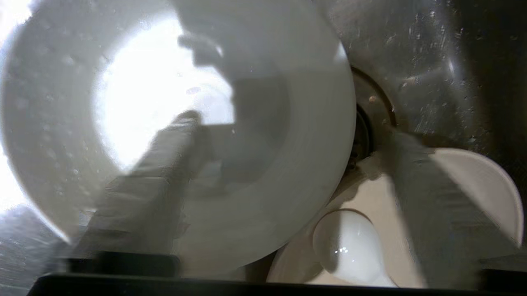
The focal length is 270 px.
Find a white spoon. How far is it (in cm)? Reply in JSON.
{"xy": [346, 243], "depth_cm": 18.7}
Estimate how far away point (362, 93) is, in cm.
16.4
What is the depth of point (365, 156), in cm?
17.3
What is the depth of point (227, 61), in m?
0.138
